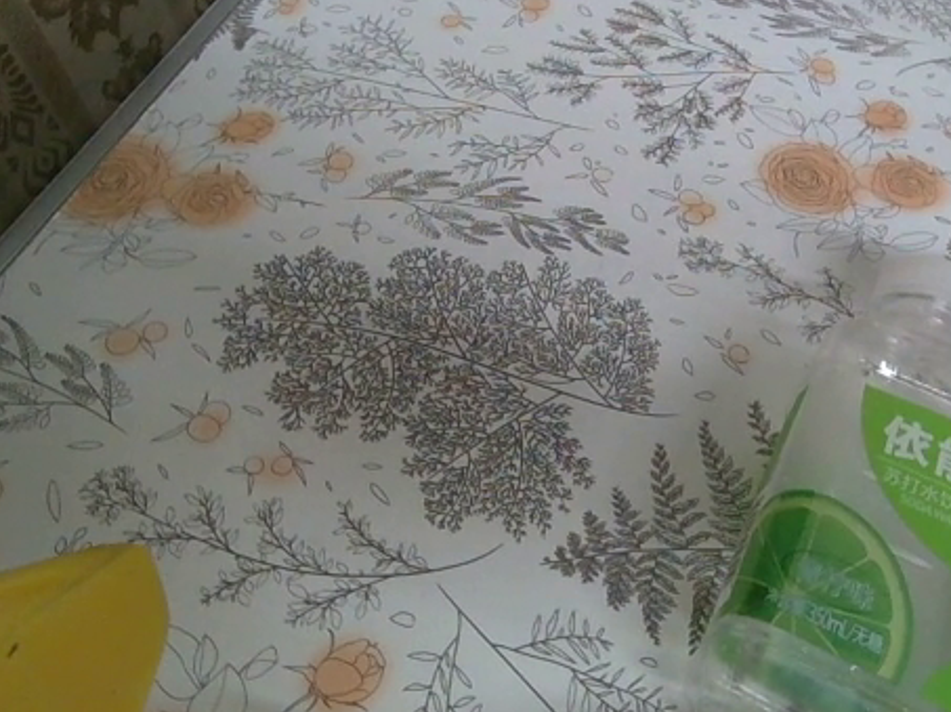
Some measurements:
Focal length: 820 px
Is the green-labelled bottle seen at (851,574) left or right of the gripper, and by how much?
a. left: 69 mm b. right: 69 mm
b.
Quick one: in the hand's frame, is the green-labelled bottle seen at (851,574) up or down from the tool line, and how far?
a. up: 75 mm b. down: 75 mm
b.
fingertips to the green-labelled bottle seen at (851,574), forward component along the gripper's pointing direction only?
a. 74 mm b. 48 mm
a.
